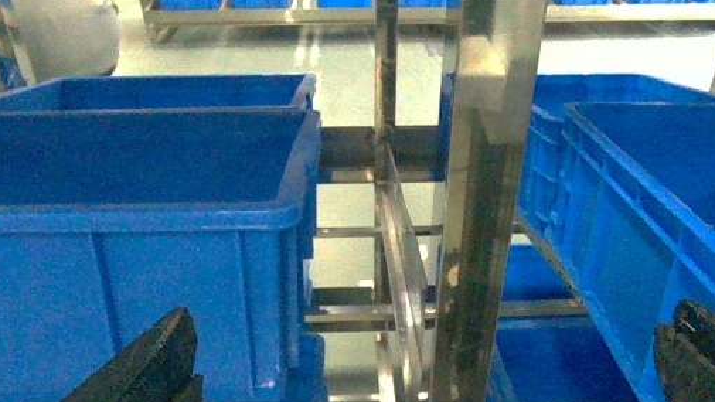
Seen from the wrist camera, the blue box seen at (671, 207) is offset from the fingertips by 19.5 centimetres right.
For the fingertips to be even with the blue box seen at (671, 207), the arm must advance 26.3 centimetres.
In the left-right direction, the ribbed dark blue crate seen at (70, 227) is displaced from the claw by 21.0 centimetres left.
From the lens, the ribbed dark blue crate seen at (70, 227) is about 36.8 centimetres away.
